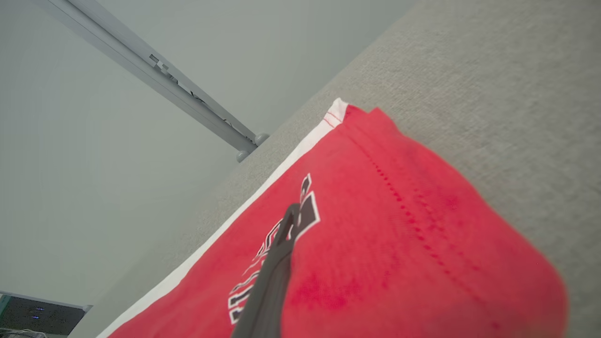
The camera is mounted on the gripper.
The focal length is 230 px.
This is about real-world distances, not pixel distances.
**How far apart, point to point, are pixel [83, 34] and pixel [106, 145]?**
roughly 22.3cm

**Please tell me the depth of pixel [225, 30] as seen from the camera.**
roughly 42.8cm

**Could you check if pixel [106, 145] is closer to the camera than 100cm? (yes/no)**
yes

